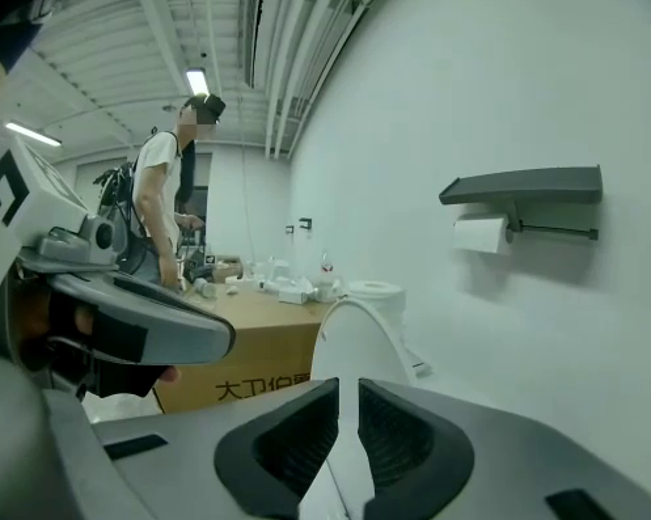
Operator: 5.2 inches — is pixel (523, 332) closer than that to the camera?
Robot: no
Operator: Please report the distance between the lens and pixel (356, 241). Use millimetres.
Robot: 924 millimetres
